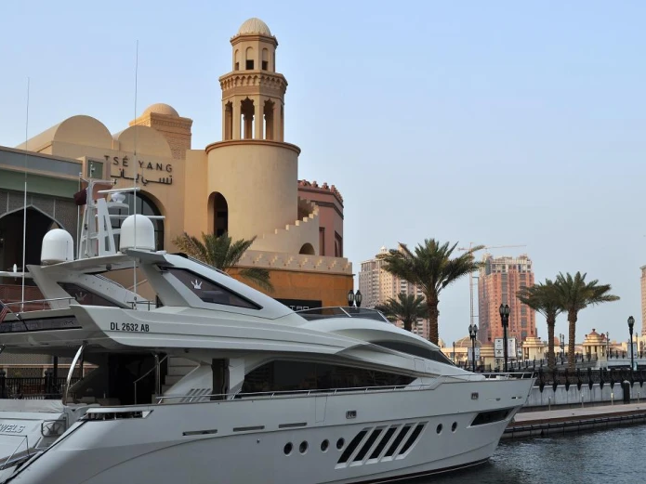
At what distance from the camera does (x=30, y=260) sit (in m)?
32.1

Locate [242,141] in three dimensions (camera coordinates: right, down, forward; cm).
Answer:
(-411, -511, 4324)

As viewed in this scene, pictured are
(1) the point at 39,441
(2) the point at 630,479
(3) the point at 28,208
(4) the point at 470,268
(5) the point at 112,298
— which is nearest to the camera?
(1) the point at 39,441

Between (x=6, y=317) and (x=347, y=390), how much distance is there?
664 cm

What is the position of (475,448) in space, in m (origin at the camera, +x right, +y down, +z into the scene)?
(3.57, 4.84, 19.85)

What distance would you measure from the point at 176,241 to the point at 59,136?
6973 mm

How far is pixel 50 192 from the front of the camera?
30.9 m

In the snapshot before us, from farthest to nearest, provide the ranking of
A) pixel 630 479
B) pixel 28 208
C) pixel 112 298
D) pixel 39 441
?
1. pixel 28 208
2. pixel 630 479
3. pixel 112 298
4. pixel 39 441

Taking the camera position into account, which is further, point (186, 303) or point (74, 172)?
point (74, 172)

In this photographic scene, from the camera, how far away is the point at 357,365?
1743 cm

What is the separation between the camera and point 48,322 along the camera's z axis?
14435 mm

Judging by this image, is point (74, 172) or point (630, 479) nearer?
point (630, 479)

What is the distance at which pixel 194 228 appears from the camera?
140 feet

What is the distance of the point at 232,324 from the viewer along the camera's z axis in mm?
15295

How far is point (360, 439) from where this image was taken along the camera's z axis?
16929 millimetres

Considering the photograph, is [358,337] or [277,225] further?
[277,225]

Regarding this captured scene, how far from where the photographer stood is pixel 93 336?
45.3 ft

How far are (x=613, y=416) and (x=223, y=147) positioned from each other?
23.0 meters

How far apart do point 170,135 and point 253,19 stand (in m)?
7.68

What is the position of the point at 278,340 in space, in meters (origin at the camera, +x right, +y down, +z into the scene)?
(-0.83, 1.84, 15.89)

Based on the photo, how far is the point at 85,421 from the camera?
43.8 feet

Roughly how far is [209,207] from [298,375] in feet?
90.2

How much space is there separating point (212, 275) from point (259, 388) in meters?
2.35
